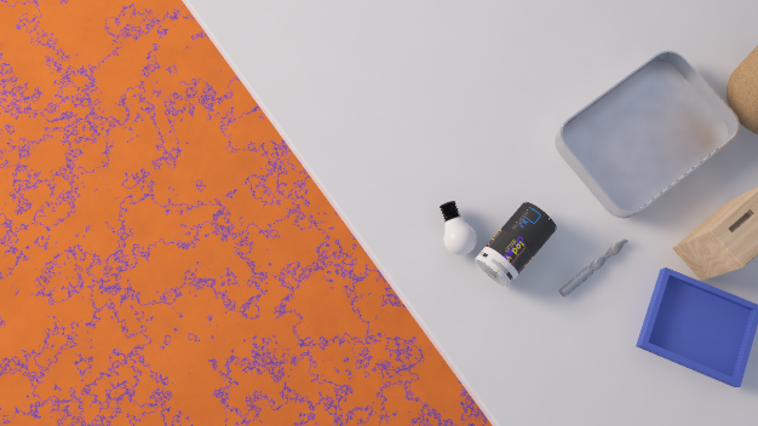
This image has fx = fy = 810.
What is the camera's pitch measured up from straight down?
12°
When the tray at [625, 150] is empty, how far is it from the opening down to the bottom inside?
19 millimeters
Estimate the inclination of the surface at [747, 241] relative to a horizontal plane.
0°
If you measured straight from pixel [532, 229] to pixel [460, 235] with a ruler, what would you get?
55 millimeters
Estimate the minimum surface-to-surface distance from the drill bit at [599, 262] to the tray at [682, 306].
33 millimeters
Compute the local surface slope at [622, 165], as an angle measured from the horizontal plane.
0°
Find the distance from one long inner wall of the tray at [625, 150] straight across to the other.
90 millimeters
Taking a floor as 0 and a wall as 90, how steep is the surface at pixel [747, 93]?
88°
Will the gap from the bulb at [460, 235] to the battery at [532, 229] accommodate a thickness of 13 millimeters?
No
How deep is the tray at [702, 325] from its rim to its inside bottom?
8 millimeters
